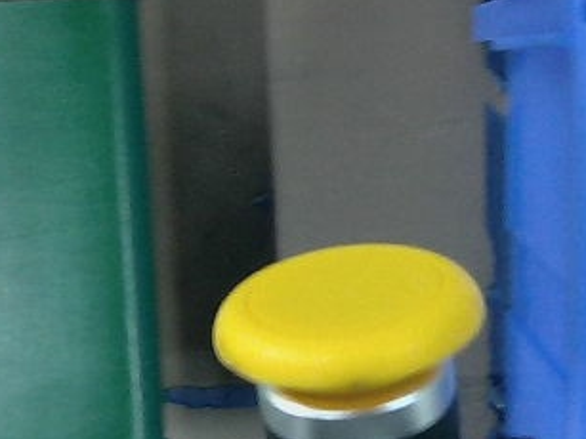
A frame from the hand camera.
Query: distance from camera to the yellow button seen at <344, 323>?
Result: It's 0.133 m away.
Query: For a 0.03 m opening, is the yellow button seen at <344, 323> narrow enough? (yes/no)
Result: No
